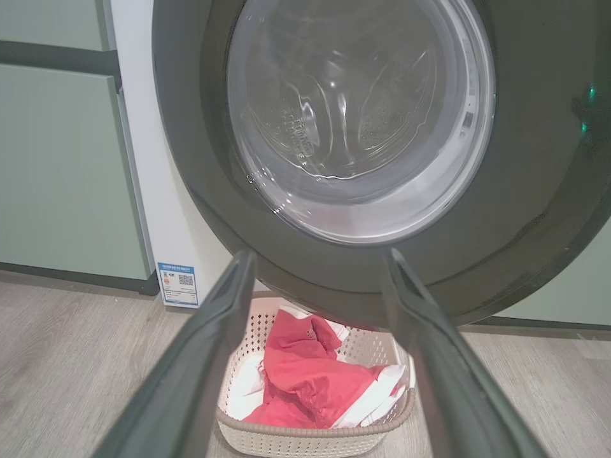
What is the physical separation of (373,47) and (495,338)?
2.379ft

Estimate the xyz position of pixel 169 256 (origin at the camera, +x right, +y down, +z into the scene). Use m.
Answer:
(-0.256, 0.051, 0.604)

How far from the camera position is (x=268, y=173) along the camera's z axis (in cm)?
50.5

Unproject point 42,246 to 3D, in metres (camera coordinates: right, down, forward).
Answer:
(-0.512, 0.034, 0.624)

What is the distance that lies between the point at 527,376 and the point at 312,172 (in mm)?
668

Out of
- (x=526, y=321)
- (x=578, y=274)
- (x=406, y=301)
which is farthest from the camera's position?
(x=526, y=321)

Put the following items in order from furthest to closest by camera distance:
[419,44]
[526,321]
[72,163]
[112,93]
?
[526,321], [72,163], [112,93], [419,44]

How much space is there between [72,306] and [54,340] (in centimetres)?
9.0

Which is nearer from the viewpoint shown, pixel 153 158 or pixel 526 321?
pixel 153 158

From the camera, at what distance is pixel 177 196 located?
0.529 meters

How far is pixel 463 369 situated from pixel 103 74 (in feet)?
1.828

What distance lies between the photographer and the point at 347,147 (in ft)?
1.637

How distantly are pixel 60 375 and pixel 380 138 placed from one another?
2.299ft

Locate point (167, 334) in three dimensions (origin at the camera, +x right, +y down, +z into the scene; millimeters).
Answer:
(-287, 222, 659)

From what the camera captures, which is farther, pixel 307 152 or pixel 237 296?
pixel 307 152

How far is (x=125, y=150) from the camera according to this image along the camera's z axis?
0.504 meters

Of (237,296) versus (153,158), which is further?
(153,158)

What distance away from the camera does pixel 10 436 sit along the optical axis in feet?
1.554

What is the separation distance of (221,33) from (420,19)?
24.3 cm

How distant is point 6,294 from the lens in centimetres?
71.3

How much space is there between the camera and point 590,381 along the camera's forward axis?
0.650 meters

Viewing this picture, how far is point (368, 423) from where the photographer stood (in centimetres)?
39.9

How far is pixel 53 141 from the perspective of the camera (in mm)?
503
